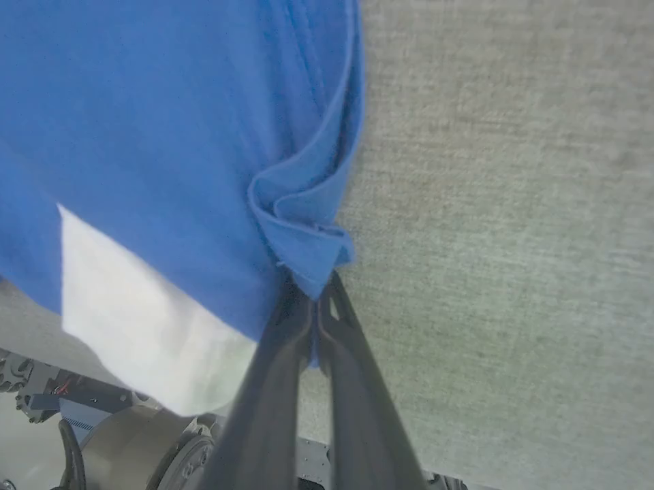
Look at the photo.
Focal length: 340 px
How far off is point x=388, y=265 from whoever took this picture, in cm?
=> 9.0
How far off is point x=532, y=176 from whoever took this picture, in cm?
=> 7.6
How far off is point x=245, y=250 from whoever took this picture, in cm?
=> 8.8
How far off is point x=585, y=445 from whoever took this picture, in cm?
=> 10.3
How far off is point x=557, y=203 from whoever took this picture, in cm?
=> 7.6
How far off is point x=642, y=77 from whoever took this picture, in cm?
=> 6.6
